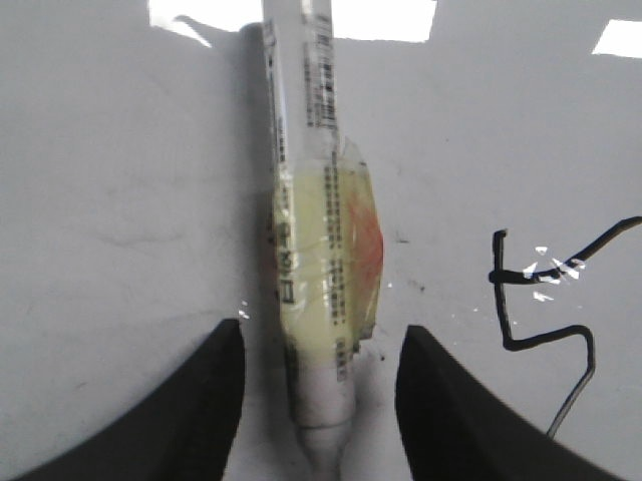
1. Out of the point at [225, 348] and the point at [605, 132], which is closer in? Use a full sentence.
Of the point at [225, 348] and the point at [605, 132], the one in front from the camera's view is the point at [225, 348].
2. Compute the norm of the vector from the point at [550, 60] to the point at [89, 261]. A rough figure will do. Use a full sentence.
The direct distance between the point at [550, 60] and the point at [89, 261] works out to 0.13 m.
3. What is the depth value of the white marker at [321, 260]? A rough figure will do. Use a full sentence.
In this image, the depth of the white marker at [321, 260] is roughly 0.10 m.
